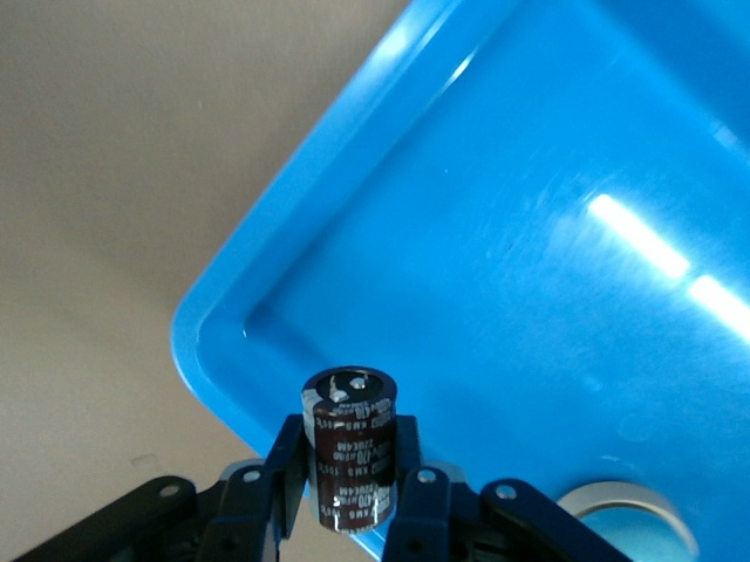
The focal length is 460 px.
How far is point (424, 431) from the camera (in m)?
0.23
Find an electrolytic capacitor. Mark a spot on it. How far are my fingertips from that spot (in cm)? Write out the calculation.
Where the fingertips would meet: at (350, 457), depth ≈ 16.4 cm
Electrolytic capacitor: at (349, 451), depth ≈ 13.7 cm
Ahead = object depth − fingertip depth = 13.7 − 16.4 = -2.7 cm
Right of the fingertips ≈ 0.2 cm
Down from the fingertips ≈ -1.2 cm
Total distance = √(ahead² + right² + down²) = √((-2.7)² + 0.2² + (-1.2)²) = 3.0 cm
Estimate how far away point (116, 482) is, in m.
0.28
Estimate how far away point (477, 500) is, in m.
0.11
